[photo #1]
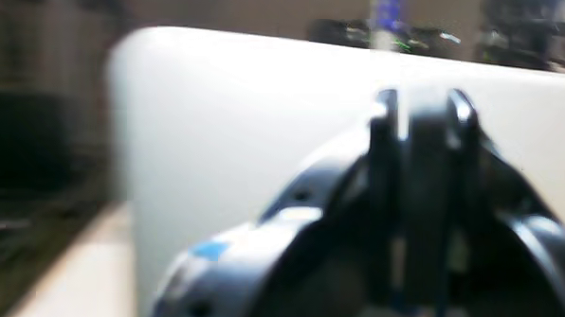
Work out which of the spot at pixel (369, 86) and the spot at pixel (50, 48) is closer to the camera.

spot at pixel (369, 86)

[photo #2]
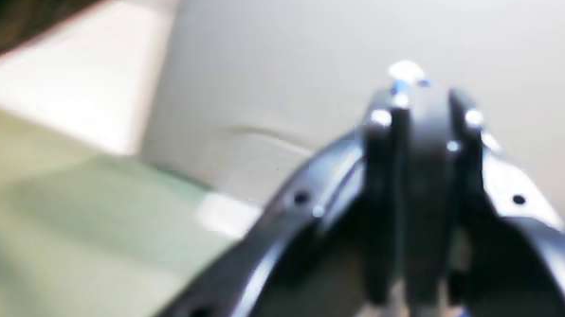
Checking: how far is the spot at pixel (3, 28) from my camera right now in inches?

31.7

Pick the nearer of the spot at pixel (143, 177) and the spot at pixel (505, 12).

spot at pixel (505, 12)

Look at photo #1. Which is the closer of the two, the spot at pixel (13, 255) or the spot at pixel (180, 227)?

spot at pixel (180, 227)

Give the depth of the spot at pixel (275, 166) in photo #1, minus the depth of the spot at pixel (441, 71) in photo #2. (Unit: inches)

4.2

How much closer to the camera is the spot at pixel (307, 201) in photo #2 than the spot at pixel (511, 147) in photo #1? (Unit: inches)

19.3

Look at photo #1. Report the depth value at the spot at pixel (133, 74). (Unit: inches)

23.2

